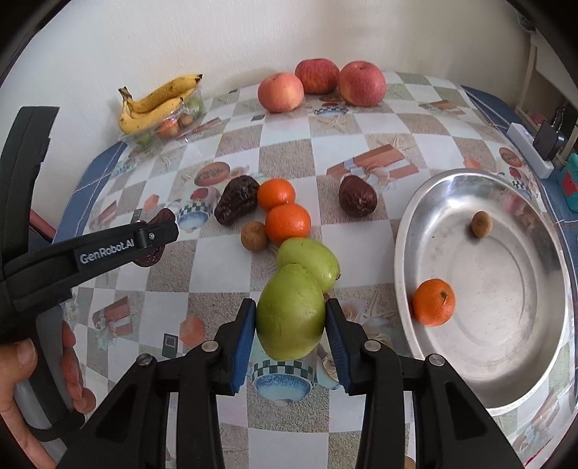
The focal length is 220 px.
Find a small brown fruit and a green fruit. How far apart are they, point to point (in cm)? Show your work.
Small brown fruit: at (253, 236), depth ≈ 19.5 cm
Green fruit: at (289, 321), depth ≈ 10.3 cm
Difference across the image ≈ 5.5 cm
Depth difference = 19.5 - 10.3 = 9.2 cm
Straight-line distance = sqrt(difference across the image^2 + depth difference^2) = sqrt(5.5^2 + 9.2^2) = 10.7 cm
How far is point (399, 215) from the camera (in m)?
0.199
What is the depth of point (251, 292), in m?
0.196
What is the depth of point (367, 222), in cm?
20.3
